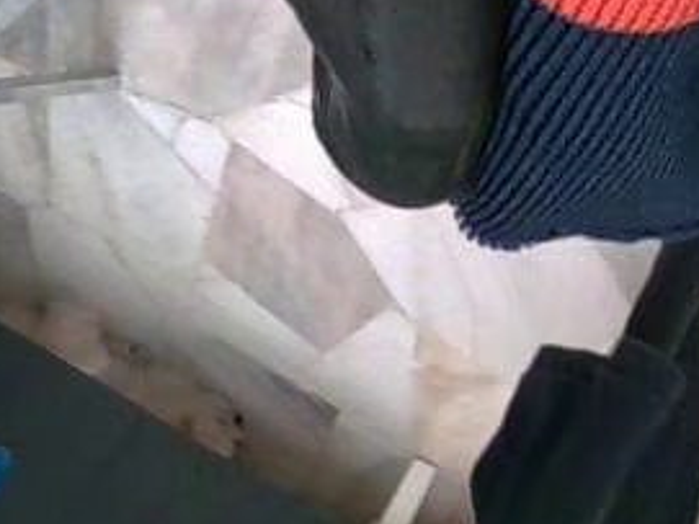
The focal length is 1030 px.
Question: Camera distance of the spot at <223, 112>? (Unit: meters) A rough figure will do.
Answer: 1.18 m

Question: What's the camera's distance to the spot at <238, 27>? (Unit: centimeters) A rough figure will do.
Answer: 109 cm

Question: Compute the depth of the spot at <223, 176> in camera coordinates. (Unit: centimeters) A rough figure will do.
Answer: 125 cm

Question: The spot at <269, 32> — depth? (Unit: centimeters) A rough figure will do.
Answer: 107 cm

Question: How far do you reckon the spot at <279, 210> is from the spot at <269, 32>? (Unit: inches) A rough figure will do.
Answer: 10 in

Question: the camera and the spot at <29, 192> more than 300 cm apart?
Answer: no

